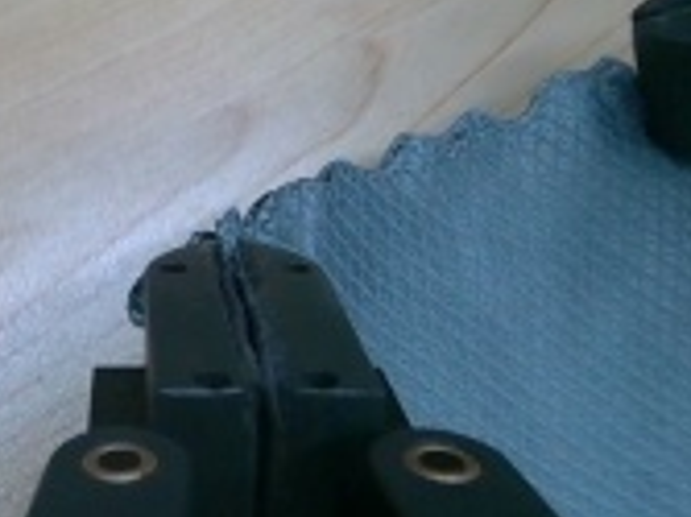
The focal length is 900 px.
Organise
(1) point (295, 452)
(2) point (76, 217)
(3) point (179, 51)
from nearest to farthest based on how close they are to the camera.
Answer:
(1) point (295, 452) → (2) point (76, 217) → (3) point (179, 51)

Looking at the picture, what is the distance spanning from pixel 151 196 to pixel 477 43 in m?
0.079

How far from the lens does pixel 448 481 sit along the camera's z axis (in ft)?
0.232

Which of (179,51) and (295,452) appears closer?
(295,452)

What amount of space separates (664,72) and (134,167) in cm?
8.0

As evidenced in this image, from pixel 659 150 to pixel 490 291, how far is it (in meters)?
0.035

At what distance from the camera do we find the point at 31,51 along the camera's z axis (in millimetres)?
153

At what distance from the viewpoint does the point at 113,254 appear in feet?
0.460

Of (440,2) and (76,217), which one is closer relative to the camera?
(76,217)

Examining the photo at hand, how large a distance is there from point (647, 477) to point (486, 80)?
0.080 meters

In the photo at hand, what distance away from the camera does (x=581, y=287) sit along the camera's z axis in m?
0.158

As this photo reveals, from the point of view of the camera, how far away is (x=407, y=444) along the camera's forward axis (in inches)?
2.94

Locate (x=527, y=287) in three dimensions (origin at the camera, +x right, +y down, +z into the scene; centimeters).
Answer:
(2.8, 0.5, 15.3)

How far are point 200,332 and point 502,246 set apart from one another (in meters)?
0.075

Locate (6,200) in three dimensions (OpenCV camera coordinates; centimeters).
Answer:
(-5.5, -0.9, 13.8)

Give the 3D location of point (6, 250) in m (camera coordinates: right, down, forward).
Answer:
(-0.053, -0.001, 0.134)

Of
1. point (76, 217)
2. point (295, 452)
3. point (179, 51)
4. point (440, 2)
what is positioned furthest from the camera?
point (440, 2)

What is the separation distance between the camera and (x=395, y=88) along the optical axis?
17.8cm

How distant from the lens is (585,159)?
15.4 cm

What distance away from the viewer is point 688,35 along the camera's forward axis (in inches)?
5.14

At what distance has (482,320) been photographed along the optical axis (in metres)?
0.147

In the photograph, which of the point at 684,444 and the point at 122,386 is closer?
the point at 122,386
